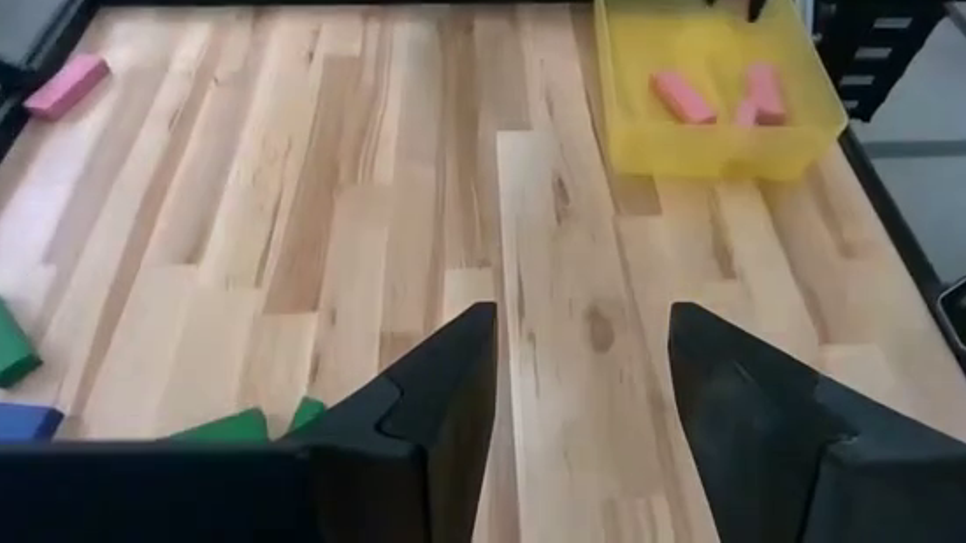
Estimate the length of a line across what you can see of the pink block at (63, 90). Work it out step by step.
Real span ≈ 7.5 cm
Endpoints: (35, 116), (99, 58)
Span in the image = √((99 - 35)² + (116 - 58)²) = 86 px
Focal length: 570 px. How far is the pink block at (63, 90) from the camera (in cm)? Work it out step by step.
Distance from the camera = focal length · real span / span in the image = 570 · 7.5 / 86 = 49.7 cm
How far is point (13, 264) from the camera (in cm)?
40.8
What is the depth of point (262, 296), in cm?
40.4
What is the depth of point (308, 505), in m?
0.035
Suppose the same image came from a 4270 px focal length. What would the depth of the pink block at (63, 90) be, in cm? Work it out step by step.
Distance from the camera = focal length · real span / span in the image = 4270 · 7.5 / 86 = 372.4 cm
